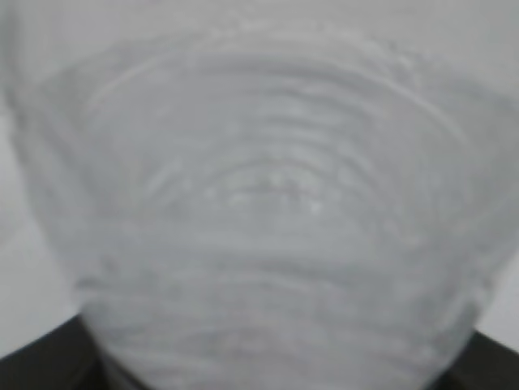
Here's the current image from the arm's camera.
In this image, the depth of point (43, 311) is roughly 29.4cm.
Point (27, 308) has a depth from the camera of 29.4cm.
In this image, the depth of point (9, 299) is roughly 30.2cm.
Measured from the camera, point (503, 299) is 30.9cm away.
